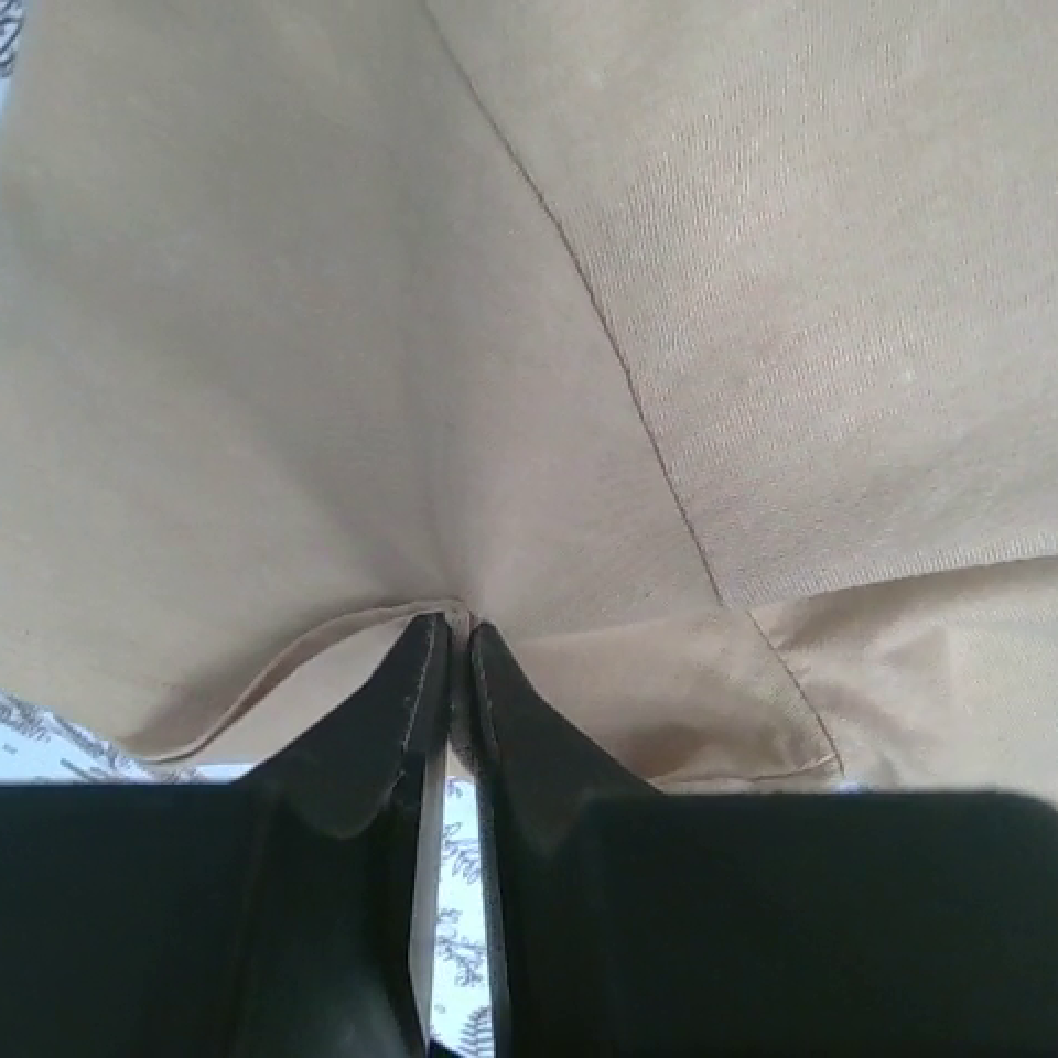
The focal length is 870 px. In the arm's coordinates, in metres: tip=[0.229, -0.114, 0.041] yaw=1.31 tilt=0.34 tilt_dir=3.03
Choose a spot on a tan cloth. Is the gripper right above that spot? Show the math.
Tan cloth: at (710, 342)
Spot straight below the gripper: (463, 543)
Error right in the picture ≈ 0.044 m
Error up in the picture ≈ 0.044 m
Picture right, in the arm's axes = (cos(yaw), sin(yaw)) = (cos(1.31), sin(1.31)) = (0.258, 0.966)
Picture up, in the arm's axes = (-sin(yaw), cos(yaw)) = (-0.966, 0.258)
Move = error right · picture right + error up · picture up = 0.044 · (0.258, 0.966) + 0.044 · (-0.966, 0.258) = (-0.031, 0.054) m
Goal = tip + move = (0.229, -0.114) + (-0.031, 0.054) = (0.198, -0.060) m
Length of the move = √((-0.031)² + 0.054²) = 0.062 m
Lined up (within 0.02 m)? 0.062 ≥ 0.02, so no
